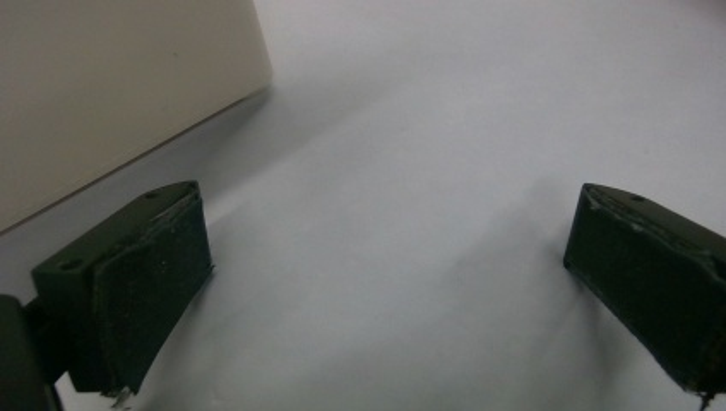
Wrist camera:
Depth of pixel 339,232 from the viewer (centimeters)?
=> 9.7 centimeters
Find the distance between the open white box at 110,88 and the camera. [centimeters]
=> 8.5 centimeters
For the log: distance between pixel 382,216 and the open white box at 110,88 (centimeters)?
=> 7.2 centimeters
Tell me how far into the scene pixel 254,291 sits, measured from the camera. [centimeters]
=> 9.0 centimeters
